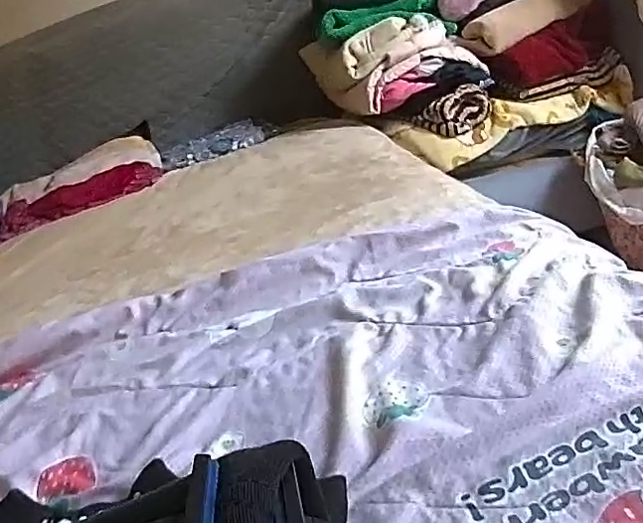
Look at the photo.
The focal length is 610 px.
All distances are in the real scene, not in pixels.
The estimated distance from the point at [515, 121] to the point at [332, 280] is 1.09 meters.
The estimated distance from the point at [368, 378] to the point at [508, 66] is 1.34 meters.
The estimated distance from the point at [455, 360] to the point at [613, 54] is 1.52 meters.
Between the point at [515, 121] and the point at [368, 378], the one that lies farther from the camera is the point at [515, 121].
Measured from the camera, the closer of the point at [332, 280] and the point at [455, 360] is the point at [455, 360].
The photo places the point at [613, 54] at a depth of 1.61 meters.
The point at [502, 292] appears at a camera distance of 0.58 meters.
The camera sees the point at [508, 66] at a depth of 1.58 meters.
